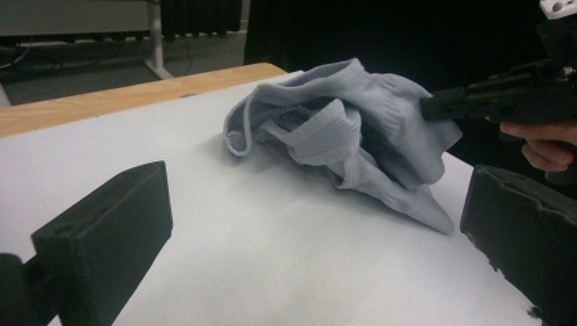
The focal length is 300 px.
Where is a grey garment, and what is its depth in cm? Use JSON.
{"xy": [339, 112], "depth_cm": 26.9}
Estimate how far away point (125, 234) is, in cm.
6.7
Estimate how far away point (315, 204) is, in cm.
33.5
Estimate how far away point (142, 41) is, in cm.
206.8
